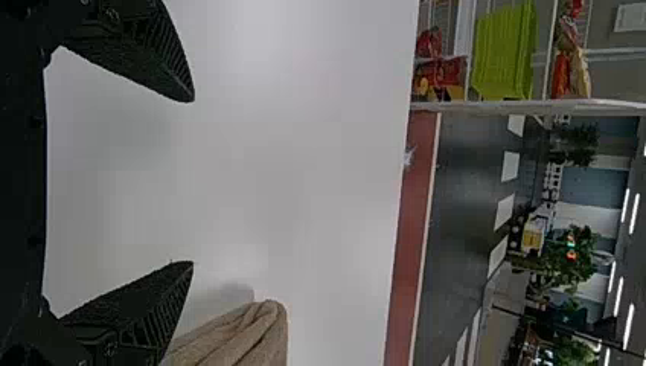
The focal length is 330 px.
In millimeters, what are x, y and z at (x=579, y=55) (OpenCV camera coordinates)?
(892, -438, 1135)

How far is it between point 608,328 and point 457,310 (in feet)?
9.478

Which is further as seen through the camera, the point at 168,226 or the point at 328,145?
the point at 328,145

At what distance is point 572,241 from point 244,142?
1016.7 cm

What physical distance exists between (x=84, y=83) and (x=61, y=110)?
0.071ft

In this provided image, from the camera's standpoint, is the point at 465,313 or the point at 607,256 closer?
the point at 465,313

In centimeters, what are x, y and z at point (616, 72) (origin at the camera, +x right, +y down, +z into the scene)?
(142.9, -53.2, 159.3)

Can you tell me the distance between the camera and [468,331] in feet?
17.893

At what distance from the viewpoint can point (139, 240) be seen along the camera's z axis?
24.5 centimetres

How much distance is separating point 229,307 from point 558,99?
1.323m

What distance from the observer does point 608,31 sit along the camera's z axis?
160.2 cm

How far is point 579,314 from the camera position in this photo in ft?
19.407

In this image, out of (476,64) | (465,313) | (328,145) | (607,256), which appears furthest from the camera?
(607,256)

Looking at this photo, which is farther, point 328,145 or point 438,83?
point 438,83

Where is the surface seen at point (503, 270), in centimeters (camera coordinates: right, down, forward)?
(405.5, 200.4, 736.9)

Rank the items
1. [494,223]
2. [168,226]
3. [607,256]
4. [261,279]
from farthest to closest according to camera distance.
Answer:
[607,256], [494,223], [261,279], [168,226]

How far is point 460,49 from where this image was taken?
148.7 cm

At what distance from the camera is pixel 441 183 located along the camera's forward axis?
348.4 centimetres

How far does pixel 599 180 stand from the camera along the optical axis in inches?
437.01

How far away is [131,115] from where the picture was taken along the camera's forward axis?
0.750ft

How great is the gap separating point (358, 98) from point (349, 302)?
0.981ft

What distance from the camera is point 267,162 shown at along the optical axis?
335mm

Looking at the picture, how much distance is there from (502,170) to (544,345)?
7481 mm
